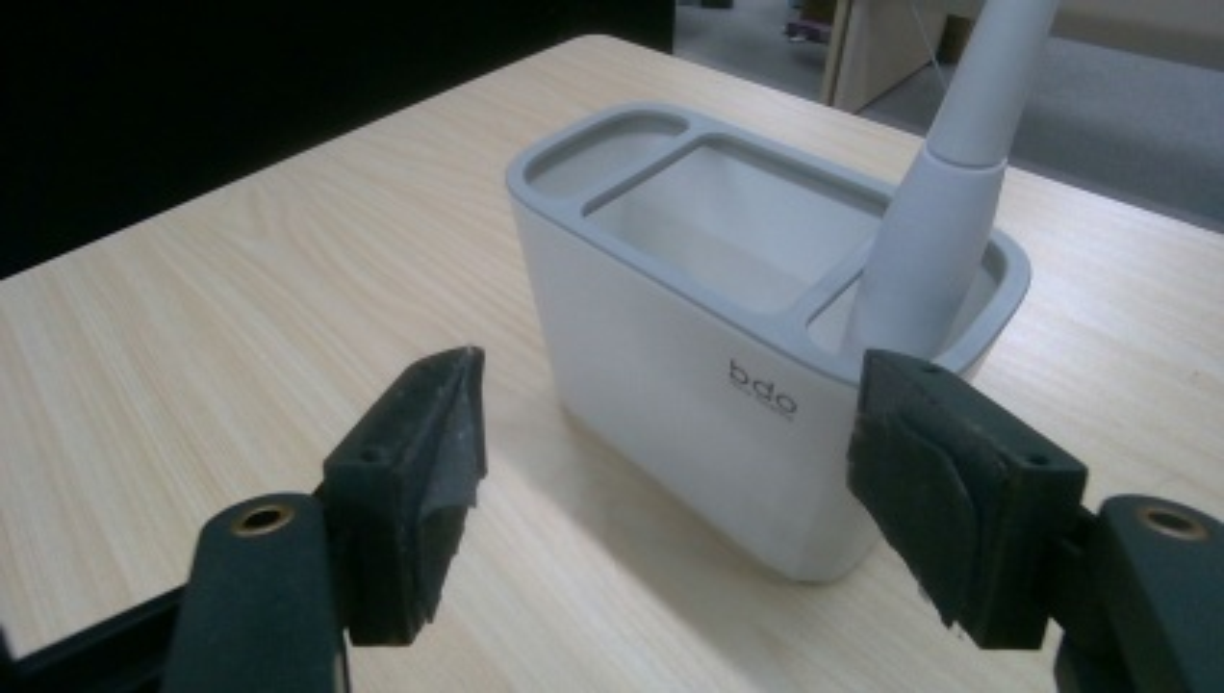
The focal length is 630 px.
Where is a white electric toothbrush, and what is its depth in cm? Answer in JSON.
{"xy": [925, 258], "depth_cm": 13.8}
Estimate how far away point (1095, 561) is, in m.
0.063
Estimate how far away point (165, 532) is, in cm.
24.8
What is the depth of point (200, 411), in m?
0.290
